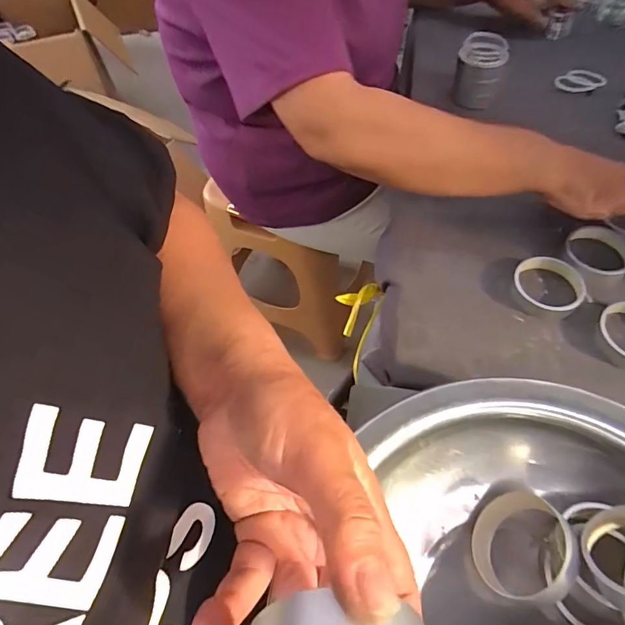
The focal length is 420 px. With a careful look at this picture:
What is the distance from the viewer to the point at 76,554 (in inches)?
7.52

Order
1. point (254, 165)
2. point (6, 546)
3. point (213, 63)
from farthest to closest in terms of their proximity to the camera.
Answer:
point (254, 165) → point (213, 63) → point (6, 546)

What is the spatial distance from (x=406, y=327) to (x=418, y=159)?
163 mm

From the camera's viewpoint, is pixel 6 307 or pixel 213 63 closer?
pixel 6 307

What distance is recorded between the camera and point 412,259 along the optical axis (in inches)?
17.80

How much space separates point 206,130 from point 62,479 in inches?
23.38

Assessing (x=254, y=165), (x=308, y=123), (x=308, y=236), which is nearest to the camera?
(x=308, y=123)

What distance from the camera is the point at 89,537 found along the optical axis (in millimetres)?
194

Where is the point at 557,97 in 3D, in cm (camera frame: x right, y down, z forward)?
(33.1, -28.9, 55.5)

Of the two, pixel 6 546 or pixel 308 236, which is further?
pixel 308 236

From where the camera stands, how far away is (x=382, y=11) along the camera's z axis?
2.072ft

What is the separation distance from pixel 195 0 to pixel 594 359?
20.85 inches

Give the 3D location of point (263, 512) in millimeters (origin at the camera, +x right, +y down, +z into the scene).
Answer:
(-24, 99, 209)

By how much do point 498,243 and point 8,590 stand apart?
18.14 inches

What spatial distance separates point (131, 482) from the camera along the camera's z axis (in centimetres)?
21.6

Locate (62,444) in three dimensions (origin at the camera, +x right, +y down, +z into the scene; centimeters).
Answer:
(-11.0, 5.9, 19.3)

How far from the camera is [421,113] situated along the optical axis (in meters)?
0.395

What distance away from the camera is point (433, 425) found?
0.294 m

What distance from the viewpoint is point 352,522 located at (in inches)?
5.65

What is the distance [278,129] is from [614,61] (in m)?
0.519

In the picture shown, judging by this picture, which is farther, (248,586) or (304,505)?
(304,505)

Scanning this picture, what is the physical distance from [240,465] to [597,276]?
37.3cm

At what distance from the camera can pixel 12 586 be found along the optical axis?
0.589 ft
